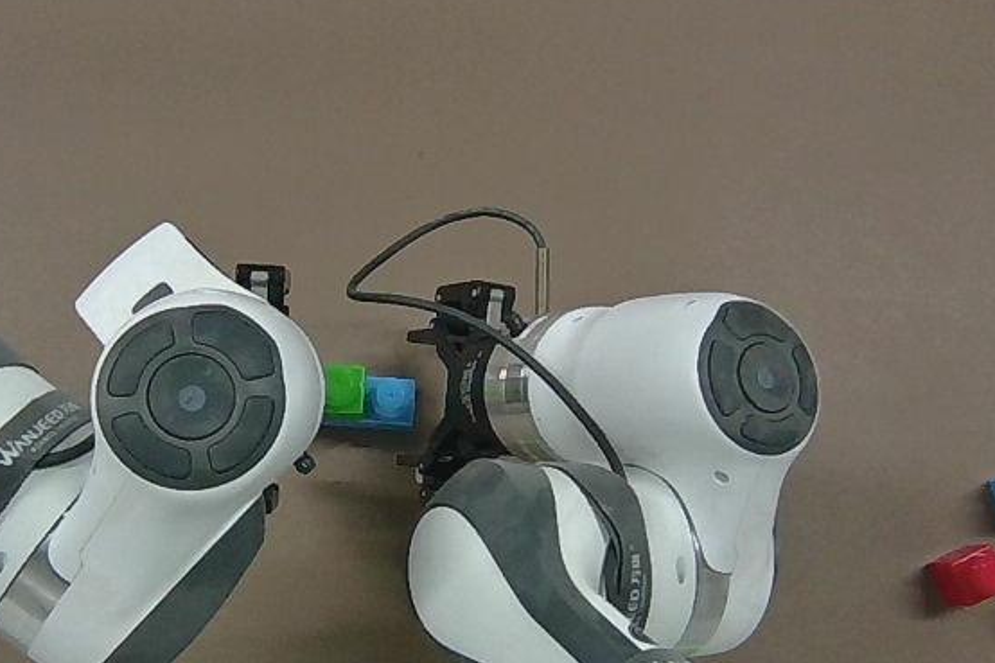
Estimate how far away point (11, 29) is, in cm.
88.9
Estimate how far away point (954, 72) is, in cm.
88.7
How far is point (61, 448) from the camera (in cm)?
49.1
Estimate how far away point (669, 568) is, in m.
0.553
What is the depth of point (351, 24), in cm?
89.1
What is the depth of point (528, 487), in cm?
54.3
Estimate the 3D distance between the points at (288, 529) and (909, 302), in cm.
46.6
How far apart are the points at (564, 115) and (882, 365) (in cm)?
28.5
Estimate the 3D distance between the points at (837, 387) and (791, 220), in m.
0.124
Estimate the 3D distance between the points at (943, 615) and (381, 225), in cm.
47.3
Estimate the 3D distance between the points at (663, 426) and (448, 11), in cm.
45.9
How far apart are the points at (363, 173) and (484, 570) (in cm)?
43.2
